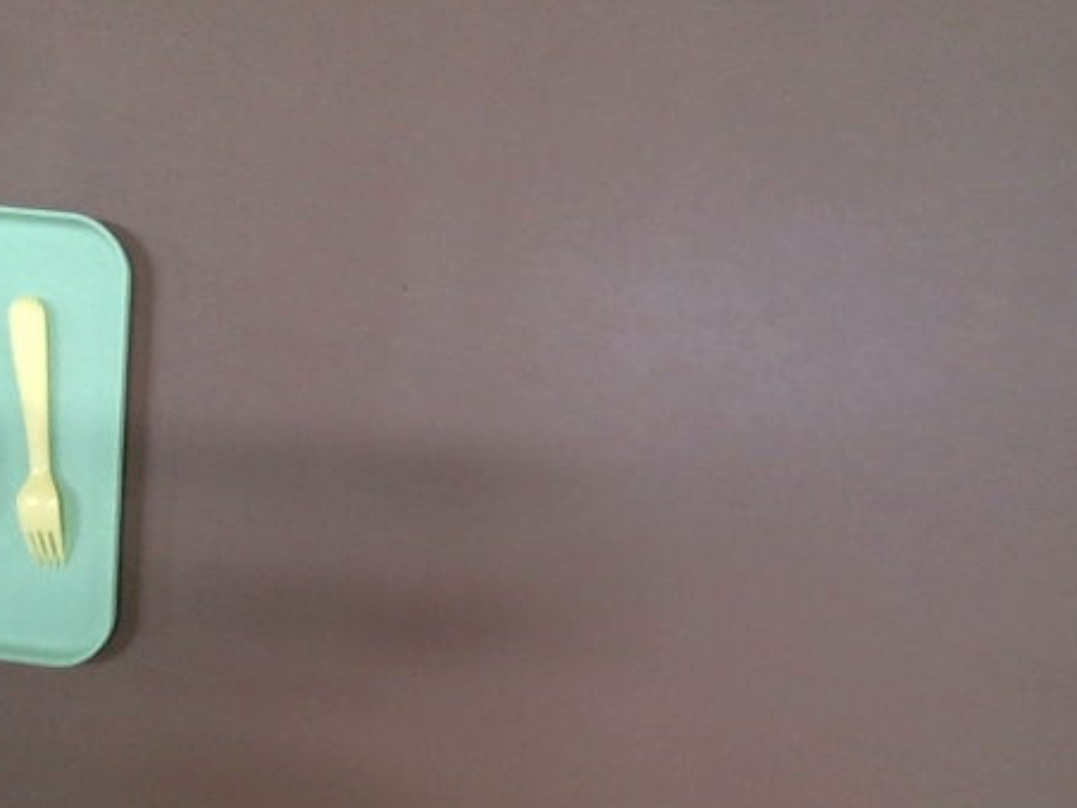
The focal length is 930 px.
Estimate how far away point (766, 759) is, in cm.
54.3
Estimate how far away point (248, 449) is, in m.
0.54
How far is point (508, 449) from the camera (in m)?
0.53
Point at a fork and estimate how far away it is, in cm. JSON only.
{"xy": [27, 313], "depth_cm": 52.9}
